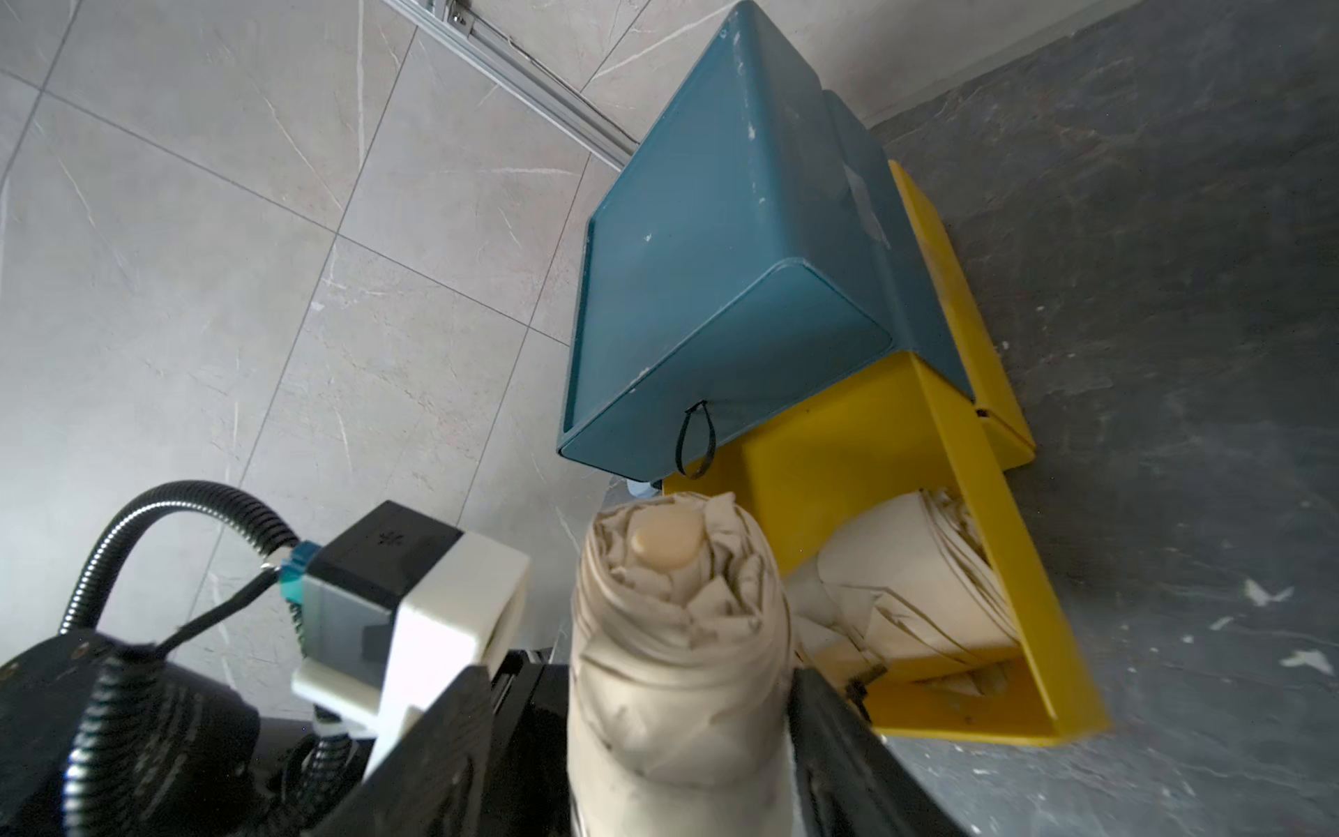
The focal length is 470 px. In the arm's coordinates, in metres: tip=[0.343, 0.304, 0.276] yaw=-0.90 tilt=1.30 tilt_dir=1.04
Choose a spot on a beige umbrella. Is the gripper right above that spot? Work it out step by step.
Beige umbrella: pixel (674, 653)
Spot straight below the gripper: (670, 690)
Error right in the image ≈ 0.014 m
Error up in the image ≈ 0.003 m
Image right, in the arm's axes = (cos(yaw), sin(yaw)) = (cos(-0.90), sin(-0.90)) = (0.622, -0.783)
Image up, in the arm's axes = (-sin(yaw), cos(yaw)) = (0.783, 0.622)
Move = error right * image right + error up * image up = 0.014 * (0.622, -0.783) + 0.003 * (0.783, 0.622) = (0.011, -0.009) m
New position = tip + move = (0.343, 0.304) + (0.011, -0.009) = (0.354, 0.295) m
Length of the move = sqrt(0.011^2 + (-0.009)^2) = 0.014 m
Lined up (within 0.02 m)? 0.014 < 0.02, so yes
